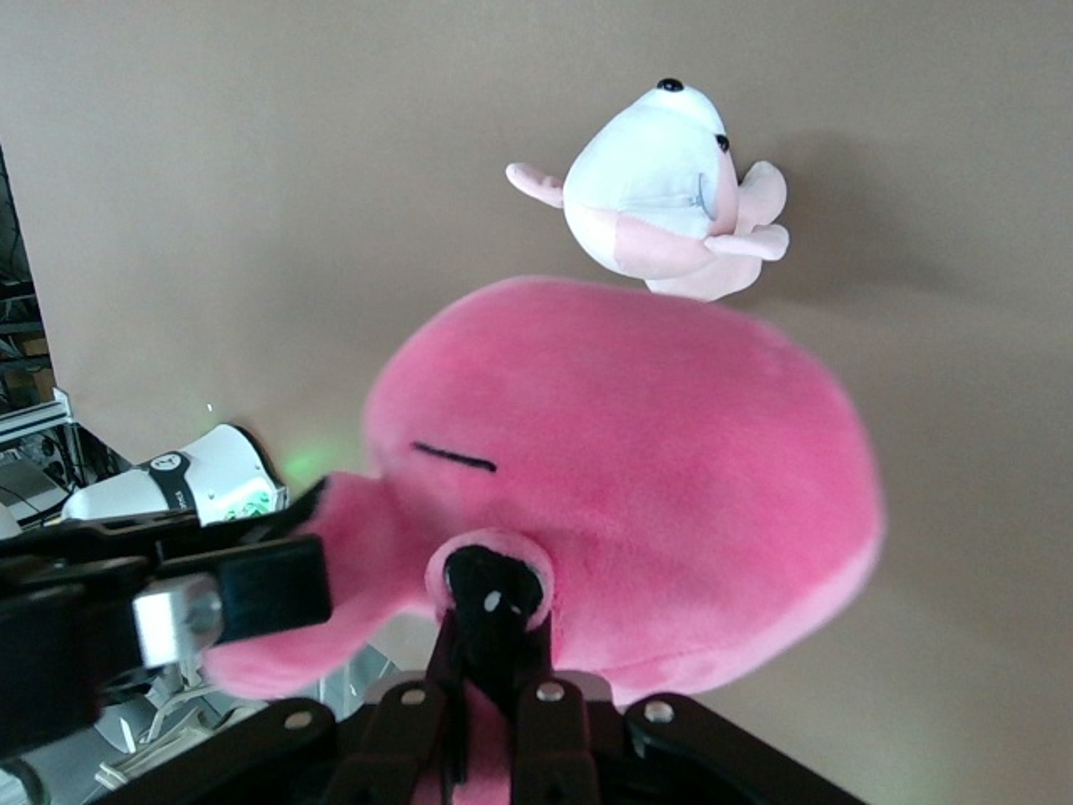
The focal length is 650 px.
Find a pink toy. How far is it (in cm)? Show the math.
Location: (642, 445)
Endpoints: (328, 486), (880, 494)
Size in the image = √((880 - 328)² + (494 - 486)²) = 552 px
Physical size ≈ 13.3 cm
Distance = focal length · physical size / size in the image = 650 · 13.3 / 552 = 15.7 cm
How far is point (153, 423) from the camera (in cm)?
117.3
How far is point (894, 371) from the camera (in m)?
0.468
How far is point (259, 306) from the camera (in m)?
0.873
